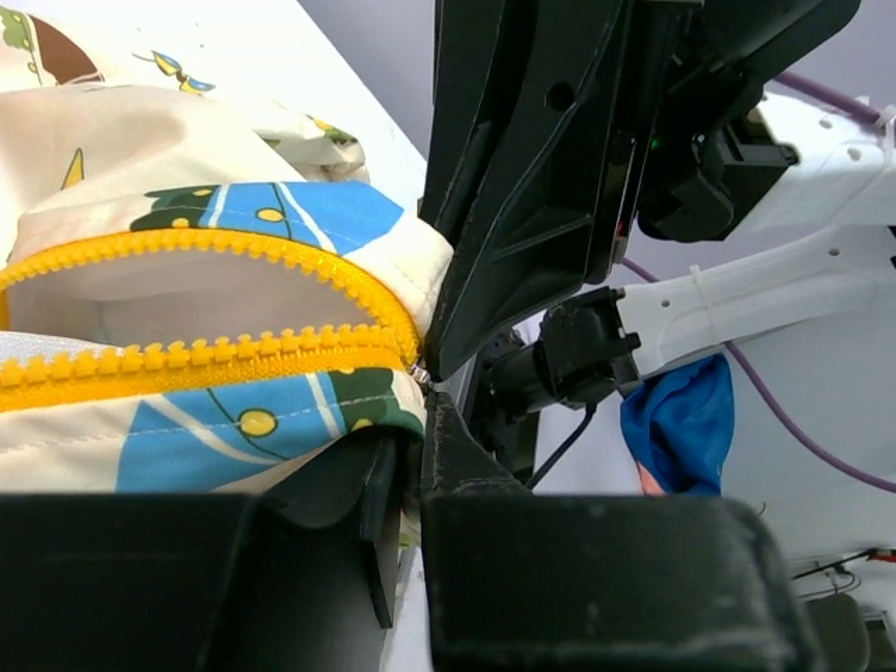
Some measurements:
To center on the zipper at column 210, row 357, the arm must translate left.
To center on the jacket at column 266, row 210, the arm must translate left.
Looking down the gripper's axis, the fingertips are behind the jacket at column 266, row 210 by 0.02 meters.
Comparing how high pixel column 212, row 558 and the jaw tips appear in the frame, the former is lower.
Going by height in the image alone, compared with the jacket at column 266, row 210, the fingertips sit lower.
